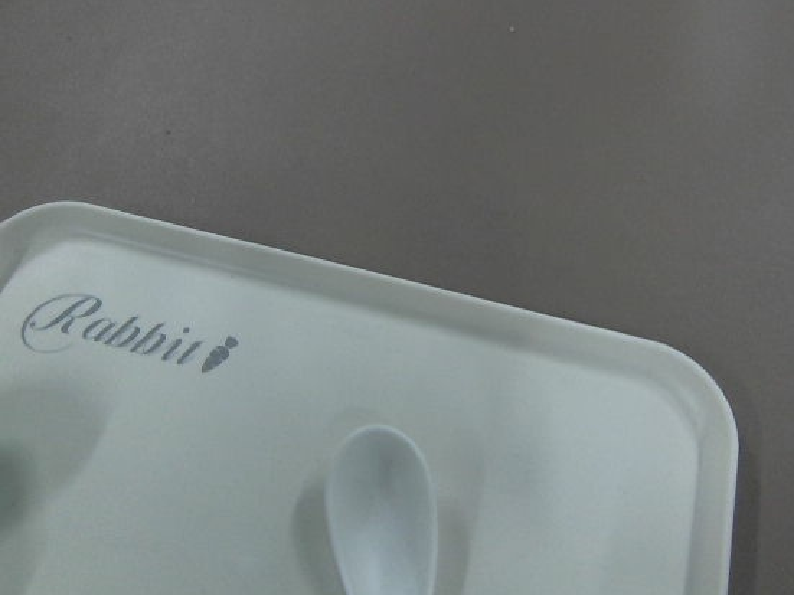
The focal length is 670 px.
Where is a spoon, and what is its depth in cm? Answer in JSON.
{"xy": [379, 500], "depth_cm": 23.6}
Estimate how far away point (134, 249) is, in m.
0.286
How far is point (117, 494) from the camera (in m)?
0.239
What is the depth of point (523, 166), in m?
0.307
